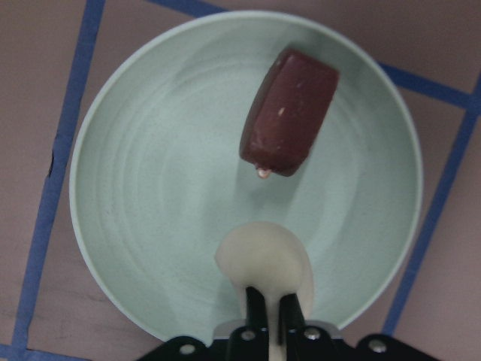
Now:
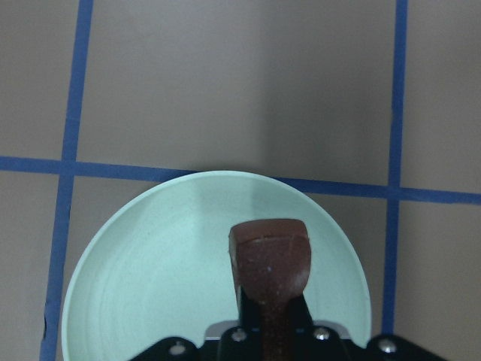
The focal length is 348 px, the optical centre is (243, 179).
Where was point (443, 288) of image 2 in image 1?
out of view
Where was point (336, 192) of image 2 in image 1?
[411, 88]
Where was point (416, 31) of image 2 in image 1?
out of view
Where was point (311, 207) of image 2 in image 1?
[385, 92]
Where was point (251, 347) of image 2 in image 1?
on the gripper
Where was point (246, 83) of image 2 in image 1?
out of view
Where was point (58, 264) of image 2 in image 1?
[74, 95]
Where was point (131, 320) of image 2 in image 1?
[149, 176]
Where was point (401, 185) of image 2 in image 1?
out of view
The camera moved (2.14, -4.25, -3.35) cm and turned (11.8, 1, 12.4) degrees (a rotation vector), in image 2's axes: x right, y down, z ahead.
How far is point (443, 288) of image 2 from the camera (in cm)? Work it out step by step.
In image 1: out of view, so can't triangulate
Depth by eye ≈ 26.9 cm
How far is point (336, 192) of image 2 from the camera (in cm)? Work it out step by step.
In image 1: (411, 88)
Lens distortion: small
With the camera's turn undone = (411, 88) rotated by (-11.8, -1, -12.4) degrees = (382, 130)
Disparity in y = 130 - 192 = -62 px
Pixels from centre = 130 - 179 = -49 px
Depth = (focal length · move down - pixels from centre · move ahead) / disparity = (348 · (-4.25) - (-49) · (-3.35)) / (-62) = (-1479 - 164.15) / (-62) = -1643.15 / (-62) = 26.5 cm
